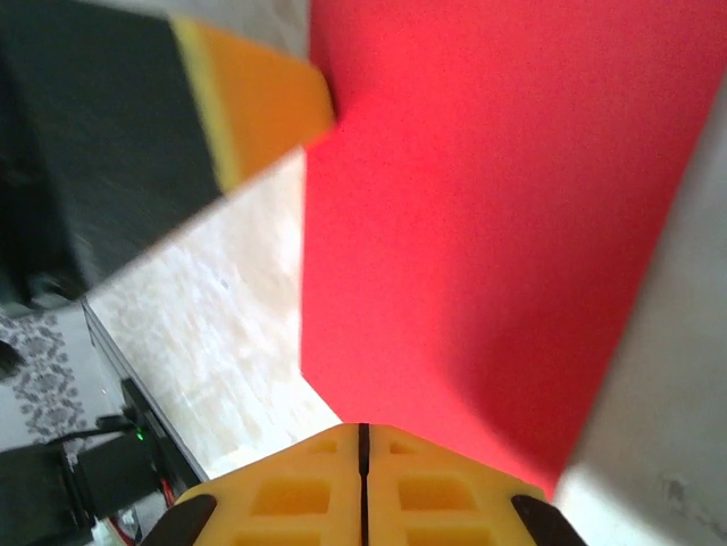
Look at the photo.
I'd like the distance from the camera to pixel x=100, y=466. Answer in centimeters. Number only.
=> 37.0
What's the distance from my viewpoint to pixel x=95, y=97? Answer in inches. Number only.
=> 3.3
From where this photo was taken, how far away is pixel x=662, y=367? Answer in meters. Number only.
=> 0.072
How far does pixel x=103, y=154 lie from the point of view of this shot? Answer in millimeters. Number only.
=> 86
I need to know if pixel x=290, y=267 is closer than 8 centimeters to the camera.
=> no
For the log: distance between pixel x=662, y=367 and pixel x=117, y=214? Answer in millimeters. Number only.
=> 104
